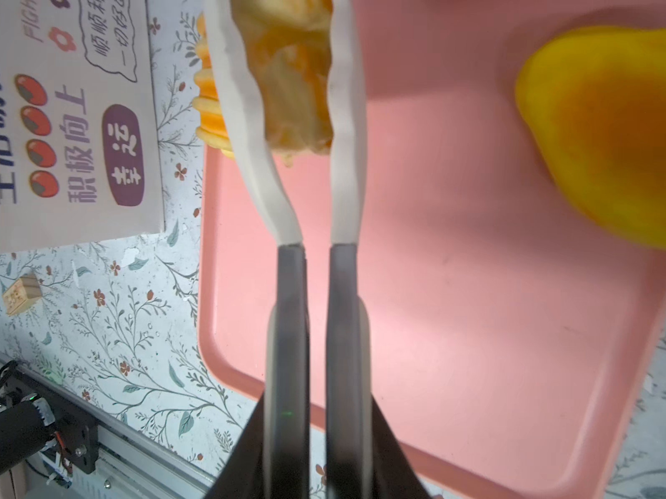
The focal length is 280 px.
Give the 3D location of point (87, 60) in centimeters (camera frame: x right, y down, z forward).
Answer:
(-16.9, -12.1, 17.9)

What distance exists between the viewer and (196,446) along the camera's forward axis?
270 millimetres

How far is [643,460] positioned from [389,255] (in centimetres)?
16.0

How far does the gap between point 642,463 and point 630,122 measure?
0.162m

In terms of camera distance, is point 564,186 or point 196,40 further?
point 196,40

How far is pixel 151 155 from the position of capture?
0.753 ft

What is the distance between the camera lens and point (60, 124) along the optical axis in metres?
0.165

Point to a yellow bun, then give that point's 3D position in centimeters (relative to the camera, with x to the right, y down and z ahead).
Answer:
[621, 138], at (10.7, -3.9, 10.9)

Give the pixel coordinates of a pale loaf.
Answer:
(296,108)

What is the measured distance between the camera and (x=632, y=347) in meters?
0.143

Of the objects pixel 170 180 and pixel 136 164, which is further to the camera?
pixel 170 180

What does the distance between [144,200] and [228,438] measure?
212 millimetres

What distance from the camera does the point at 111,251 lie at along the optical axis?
277 mm

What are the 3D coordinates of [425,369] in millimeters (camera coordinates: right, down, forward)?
(58, 71, 183)

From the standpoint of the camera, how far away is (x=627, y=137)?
10.8 centimetres

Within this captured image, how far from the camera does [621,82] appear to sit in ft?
0.352

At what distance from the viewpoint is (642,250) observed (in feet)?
0.460

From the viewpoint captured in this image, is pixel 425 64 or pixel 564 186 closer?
pixel 564 186

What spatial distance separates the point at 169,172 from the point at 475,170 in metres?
0.238
